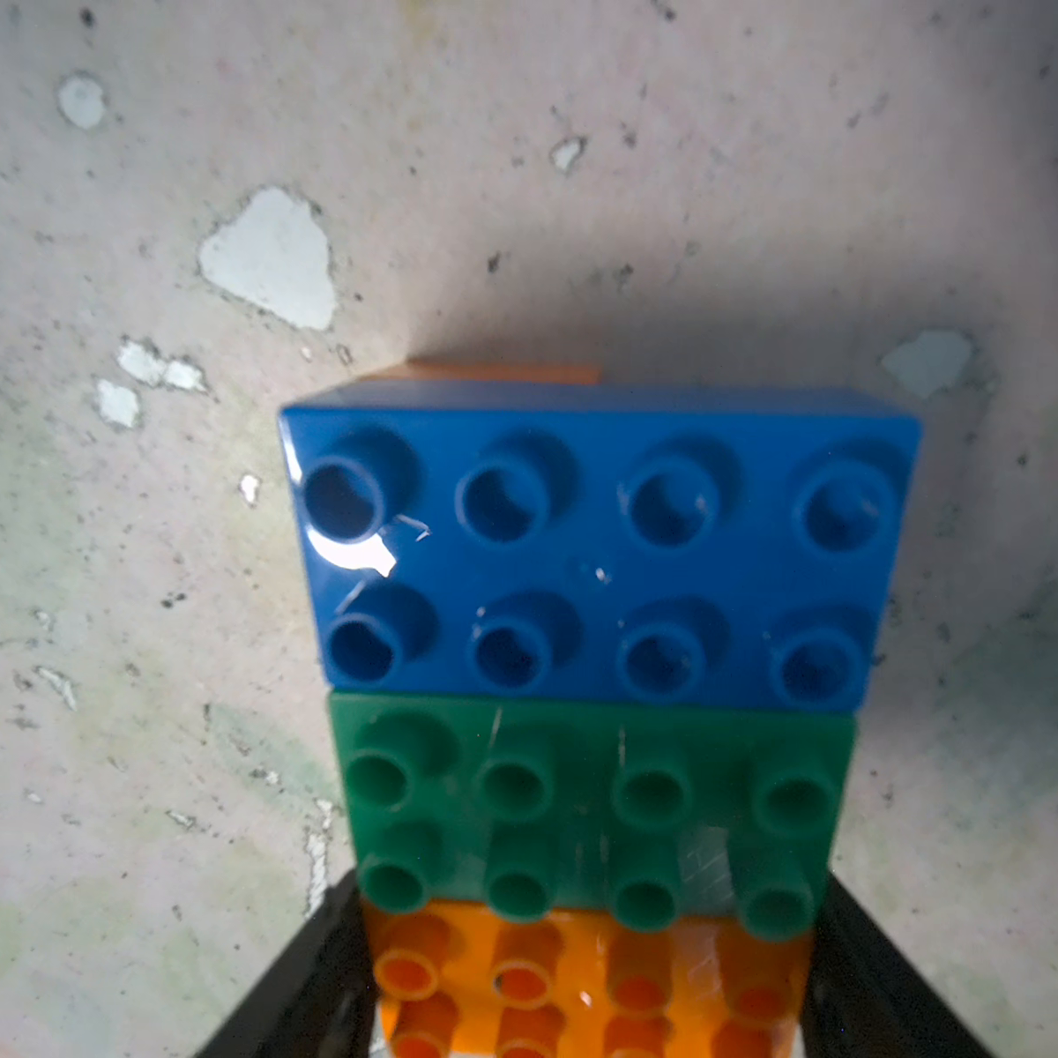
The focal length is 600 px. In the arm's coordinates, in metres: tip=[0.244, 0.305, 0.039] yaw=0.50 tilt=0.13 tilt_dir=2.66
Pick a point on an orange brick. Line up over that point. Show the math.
Orange brick: pixel (594, 986)
Going straight down, the gripper lands at: (572, 886)
Offset right in the image ≈ 0.004 m
Offset up in the image ≈ -0.003 m
Image right, in the arm's axes = (cos(yaw), sin(yaw)) = (cos(0.50), sin(0.50)) = (0.878, 0.479)
Image up, in the arm's axes = (-sin(yaw), cos(yaw)) = (-0.479, 0.878)
Move = offset right * image right + offset up * image up = 0.004 * (0.878, 0.479) + (-0.003) * (-0.479, 0.878) = (0.005, -0.001) m
Target = tip + move = (0.244, 0.305) + (0.005, -0.001) = (0.249, 0.304) m
Distance to move = sqrt(0.005^2 + (-0.001)^2) = 0.005 m
Already lined up (within 0.02 m)? 0.005 < 0.02, so yes
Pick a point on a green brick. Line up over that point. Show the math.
Green brick: pixel (594, 806)
Going straight down, the gripper lands at: (572, 886)
Offset right in the image ≈ 0.004 m
Offset up in the image ≈ 0.025 m
Image right, in the arm's axes = (cos(yaw), sin(yaw)) = (cos(0.50), sin(0.50)) = (0.878, 0.479)
Image up, in the arm's axes = (-sin(yaw), cos(yaw)) = (-0.479, 0.878)
Move = offset right * image right + offset up * image up = 0.004 * (0.878, 0.479) + 0.025 * (-0.479, 0.878) = (-0.008, 0.024) m
Target = tip + move = (0.244, 0.305) + (-0.008, 0.024) = (0.236, 0.329) m
Distance to move = sqrt((-0.008)^2 + 0.024^2) = 0.025 m
Already lined up (within 0.02 m)? 0.025 >= 0.02, so no
